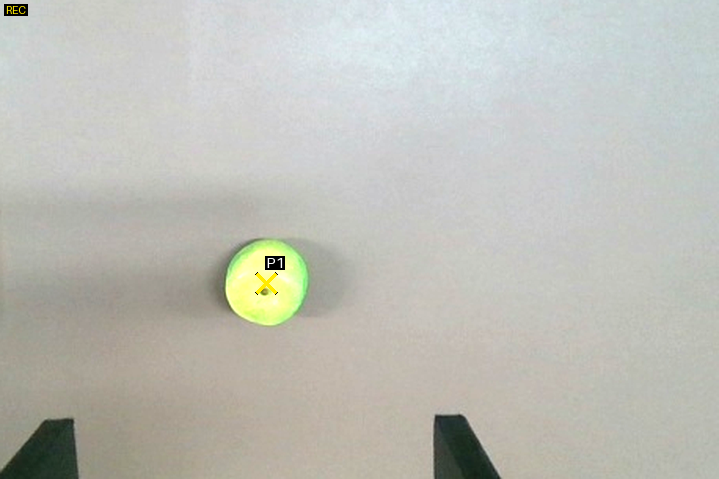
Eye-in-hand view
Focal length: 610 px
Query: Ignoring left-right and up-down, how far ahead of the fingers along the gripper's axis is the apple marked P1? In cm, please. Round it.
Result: 40
